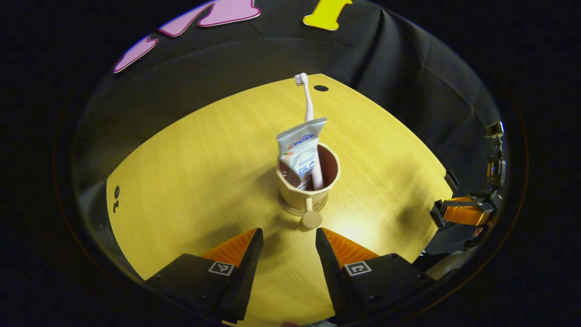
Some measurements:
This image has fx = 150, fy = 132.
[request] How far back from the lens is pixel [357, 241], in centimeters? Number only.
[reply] 20.8
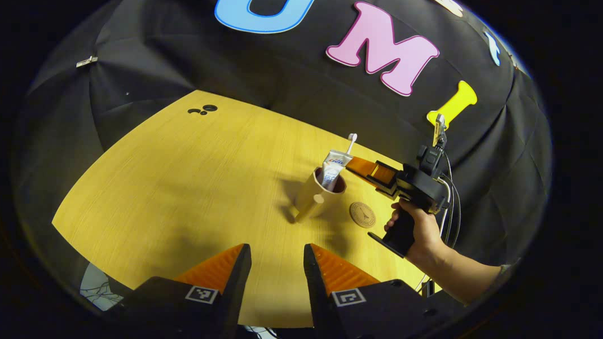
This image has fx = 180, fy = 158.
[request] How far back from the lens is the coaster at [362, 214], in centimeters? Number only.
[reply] 45.5
